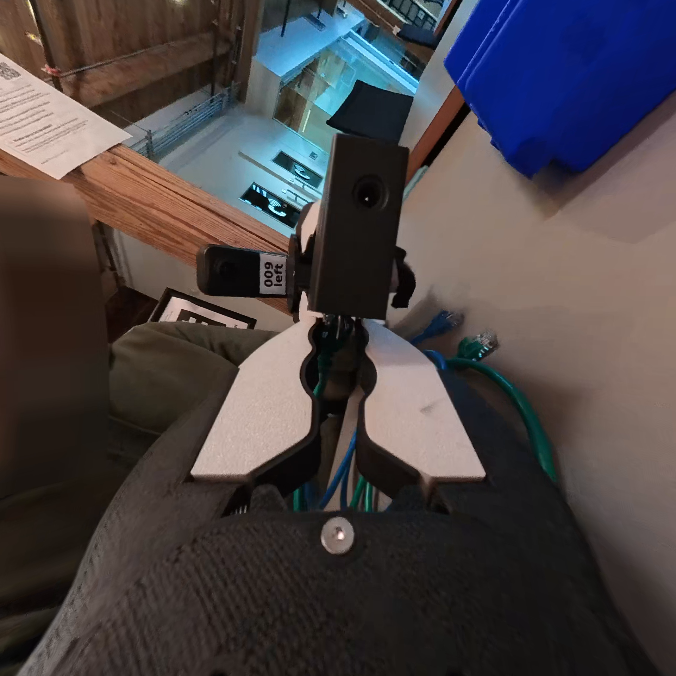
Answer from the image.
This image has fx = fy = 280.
the loose green plug located at (479, 344) depth (from camera) (inches) = 7.9
point (257, 173) depth (from camera) (inches) = 159.3
the loose blue plug located at (444, 321) depth (from camera) (inches) = 9.7
point (109, 88) depth (from camera) (inches) = 106.4
the switch located at (358, 234) depth (from camera) (inches) = 3.4
point (78, 96) depth (from camera) (inches) = 98.6
depth difference (point (430, 27) farther than point (396, 138)) (inches) = 128.3
measured depth of point (368, 467) (inches) = 2.9
